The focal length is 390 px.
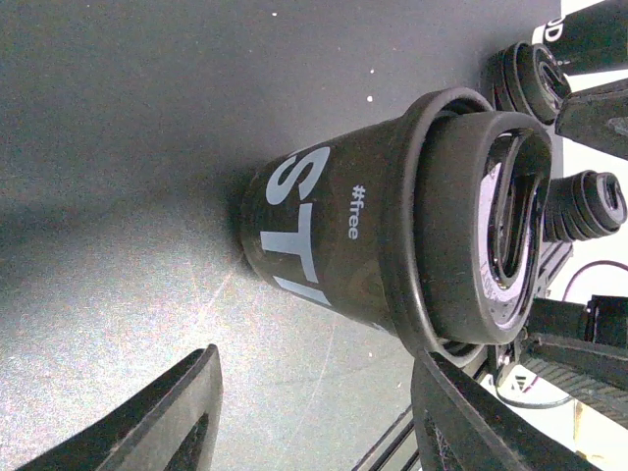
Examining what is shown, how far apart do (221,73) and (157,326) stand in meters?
0.107

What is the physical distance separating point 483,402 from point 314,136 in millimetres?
164

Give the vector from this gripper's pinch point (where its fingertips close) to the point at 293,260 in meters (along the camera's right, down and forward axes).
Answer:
(-0.008, -0.025, 0.041)

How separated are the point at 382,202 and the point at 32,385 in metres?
0.122

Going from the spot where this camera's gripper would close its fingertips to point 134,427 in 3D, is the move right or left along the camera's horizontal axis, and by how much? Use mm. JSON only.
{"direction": "left", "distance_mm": 28}

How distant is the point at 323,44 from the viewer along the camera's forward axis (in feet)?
0.675

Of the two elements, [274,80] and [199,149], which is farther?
[274,80]

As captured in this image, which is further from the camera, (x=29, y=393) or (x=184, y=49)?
(x=184, y=49)

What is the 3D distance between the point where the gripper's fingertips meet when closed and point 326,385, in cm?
13.6

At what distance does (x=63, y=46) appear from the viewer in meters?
0.122

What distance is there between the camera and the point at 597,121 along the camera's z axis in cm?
12.7

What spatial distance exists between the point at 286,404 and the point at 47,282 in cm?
12.8

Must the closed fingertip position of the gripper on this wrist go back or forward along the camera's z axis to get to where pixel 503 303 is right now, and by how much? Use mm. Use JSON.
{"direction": "forward", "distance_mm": 22}

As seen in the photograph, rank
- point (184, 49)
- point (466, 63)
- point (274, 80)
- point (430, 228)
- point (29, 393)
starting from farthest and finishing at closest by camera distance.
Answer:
point (466, 63), point (274, 80), point (184, 49), point (29, 393), point (430, 228)

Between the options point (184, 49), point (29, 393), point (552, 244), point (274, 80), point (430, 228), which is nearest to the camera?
point (430, 228)

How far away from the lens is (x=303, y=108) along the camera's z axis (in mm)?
198

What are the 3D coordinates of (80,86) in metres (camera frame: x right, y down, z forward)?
(-0.077, -0.050, 0.126)

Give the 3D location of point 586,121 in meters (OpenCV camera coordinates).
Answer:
(0.092, -0.040, 0.129)

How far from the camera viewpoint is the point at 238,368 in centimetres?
17.7

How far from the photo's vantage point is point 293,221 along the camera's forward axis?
13.1 centimetres

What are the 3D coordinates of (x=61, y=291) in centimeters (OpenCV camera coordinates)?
(-8.3, 1.8, 12.5)

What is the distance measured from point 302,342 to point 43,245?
5.06 inches

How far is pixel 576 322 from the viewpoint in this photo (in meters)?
0.406

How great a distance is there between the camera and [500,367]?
1.322ft

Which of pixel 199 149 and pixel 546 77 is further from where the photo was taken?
pixel 546 77

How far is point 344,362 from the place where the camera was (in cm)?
23.3

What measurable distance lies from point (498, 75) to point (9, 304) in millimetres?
397
